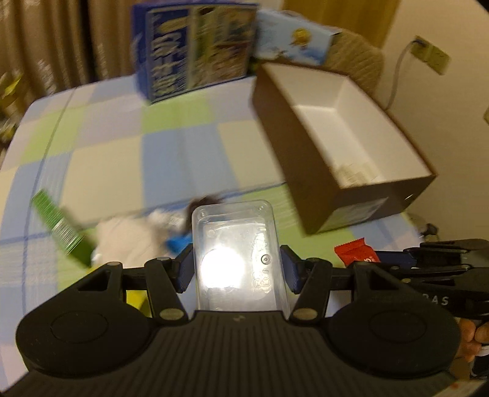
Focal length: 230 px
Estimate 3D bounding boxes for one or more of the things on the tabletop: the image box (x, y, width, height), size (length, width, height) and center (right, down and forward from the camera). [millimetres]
dark brown object: [252, 66, 184, 168], [381, 191, 113], [114, -61, 348] mm

